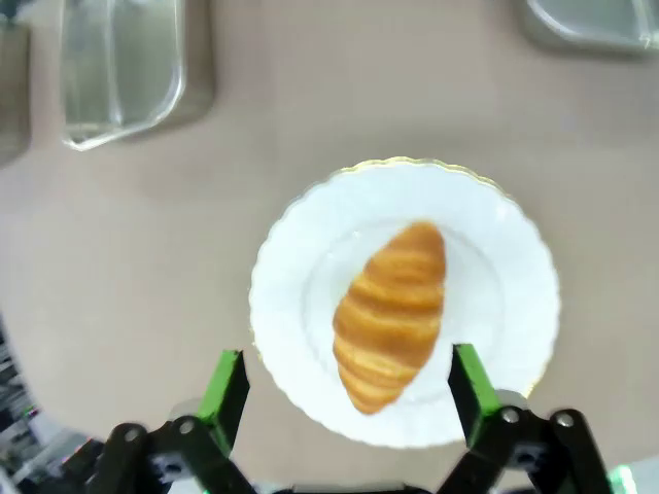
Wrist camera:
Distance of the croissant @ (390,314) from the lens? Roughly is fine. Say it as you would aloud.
Twenty-two centimetres

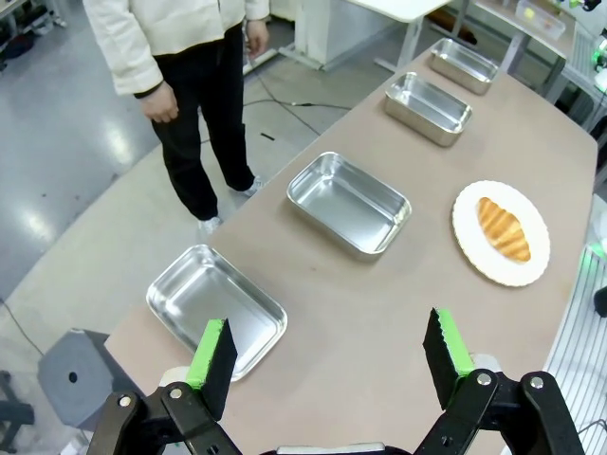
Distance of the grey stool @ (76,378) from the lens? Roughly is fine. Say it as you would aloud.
Eighty-three centimetres

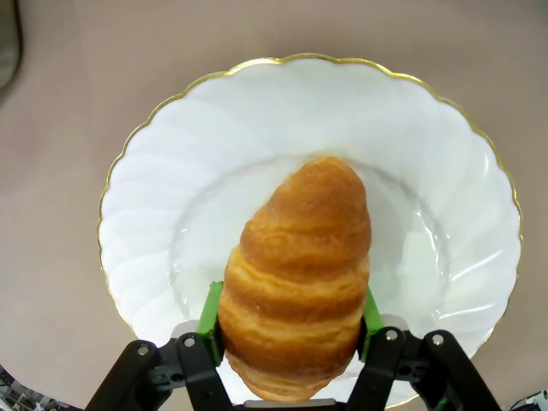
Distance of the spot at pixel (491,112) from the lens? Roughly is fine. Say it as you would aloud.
Ten centimetres

